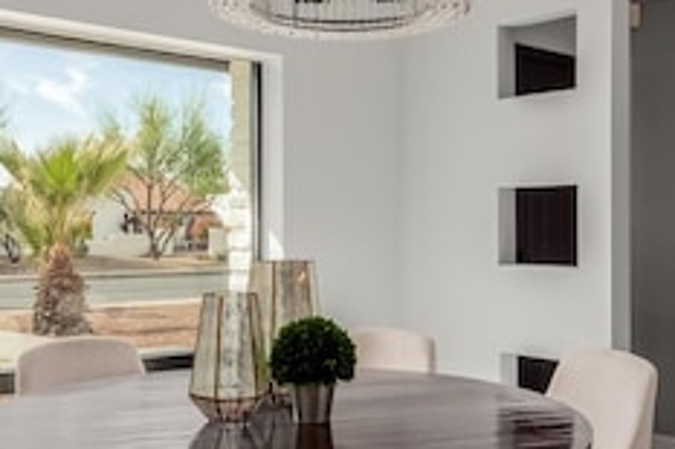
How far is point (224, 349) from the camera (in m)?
1.980
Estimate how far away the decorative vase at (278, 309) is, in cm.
221.3
